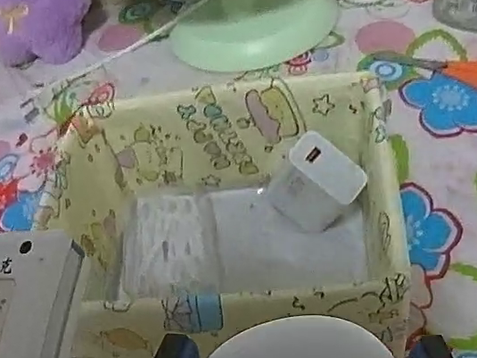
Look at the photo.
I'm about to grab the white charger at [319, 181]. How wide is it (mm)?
From the image, the width of the white charger at [319, 181] is estimated at 45 millimetres.
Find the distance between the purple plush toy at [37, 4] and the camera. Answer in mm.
The estimated depth of the purple plush toy at [37, 4] from the camera is 507 millimetres.
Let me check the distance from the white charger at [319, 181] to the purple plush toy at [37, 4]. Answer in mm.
The distance of the white charger at [319, 181] from the purple plush toy at [37, 4] is about 404 millimetres.
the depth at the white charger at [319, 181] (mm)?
The z-distance from the camera to the white charger at [319, 181] is 316 millimetres.
